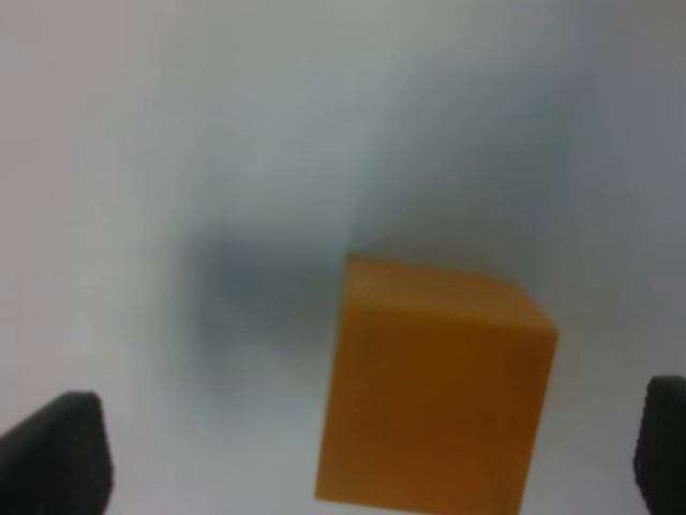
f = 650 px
For pixel (366, 313) versus pixel (130, 439), the deeper object is pixel (130, 439).
The z-distance from the camera to pixel (363, 237) is 15.7 cm.
A string stretched from pixel (98, 72) to pixel (130, 439) would measure 8.9 cm.
From the viewpoint of this photo, pixel (170, 378) is 16.3 cm away.
The photo places pixel (461, 377) at a depth of 11.6 cm.
